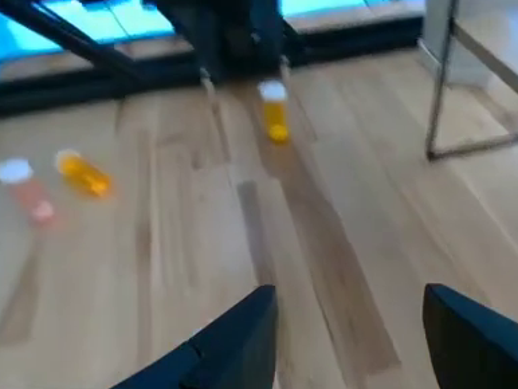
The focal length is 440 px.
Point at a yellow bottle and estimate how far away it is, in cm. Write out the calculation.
Position in the image: (85, 177)
Endpoints: (57, 155), (107, 194)
Apparent span = sqrt((107 - 57)^2 + (194 - 155)^2) = 63 px
Real span ≈ 6.9 cm
Distance from the camera = focal length * real span / apparent span = 440 * 6.9 / 63 = 48.2 cm
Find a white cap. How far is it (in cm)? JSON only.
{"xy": [14, 171], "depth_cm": 38.7}
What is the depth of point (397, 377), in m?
0.31
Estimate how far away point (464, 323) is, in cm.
8.3
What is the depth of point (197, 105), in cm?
56.1
